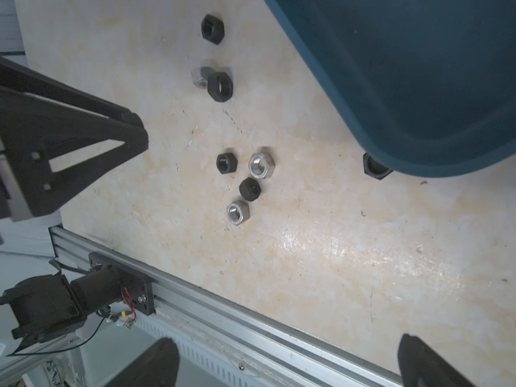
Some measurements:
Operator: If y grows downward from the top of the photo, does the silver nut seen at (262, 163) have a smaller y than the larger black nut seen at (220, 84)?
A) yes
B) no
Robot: B
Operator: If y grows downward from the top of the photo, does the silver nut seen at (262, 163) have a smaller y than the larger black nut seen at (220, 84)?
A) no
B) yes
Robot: A
